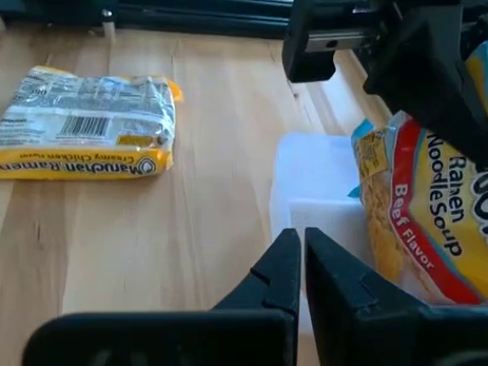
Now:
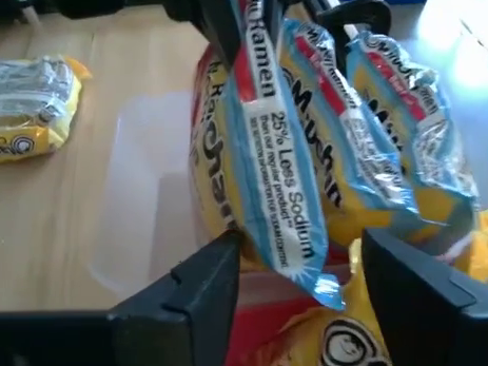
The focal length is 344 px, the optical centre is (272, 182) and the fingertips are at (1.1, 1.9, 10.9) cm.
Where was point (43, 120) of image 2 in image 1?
[160, 143]
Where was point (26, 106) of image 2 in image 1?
[146, 127]
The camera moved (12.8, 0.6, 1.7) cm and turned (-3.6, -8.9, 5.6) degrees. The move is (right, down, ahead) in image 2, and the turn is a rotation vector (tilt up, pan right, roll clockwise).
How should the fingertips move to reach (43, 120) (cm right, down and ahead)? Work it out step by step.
Match in image 1: (160, 143)
Lens distortion: small
Corrected for the turn = (160, 143) rotated by (3.6, 8.9, -5.6) degrees = (212, 131)
Parallax in x = 212 - 43 = 169 px
Pixels from centre = 212 - 272 = -60 px
Depth = (focal length * move right - pixels from centre * move ahead) / parallax = (344 * 12.8 - (-60) * 1.7) / 169 = (4403.2 - (-102)) / 169 = 4505.2 / 169 = 26.7 cm
Right of the camera: about -18.0 cm
Down from the camera: about -4.8 cm
From the fingertips = (right, down, depth) - fingertips = (-18.0, -4.8, 26.7) - (1.1, 1.9, 10.9) = (-19.1, -6.7, 15.8) cm
Between the fingers? no
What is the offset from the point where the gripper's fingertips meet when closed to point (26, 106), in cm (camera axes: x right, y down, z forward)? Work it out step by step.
Match in image 1: (146, 127)
Lens distortion: small
Corrected for the turn = (146, 127) rotated by (3.6, 8.9, -5.6) degrees = (197, 117)
Parallax in x = 197 - 26 = 171 px
Pixels from centre = 197 - 272 = -75 px
Depth = (focal length * move right - pixels from centre * move ahead) / parallax = (344 * 12.8 - (-75) * 1.7) / 171 = (4403.2 - (-127.5)) / 171 = 4530.7 / 171 = 26.5 cm
Right of the camera: about -19.2 cm
Down from the camera: about -6.0 cm
From the fingertips = (right, down, depth) - fingertips = (-19.2, -6.0, 26.5) - (1.1, 1.9, 10.9) = (-20.3, -7.9, 15.6) cm
Between the fingers? no
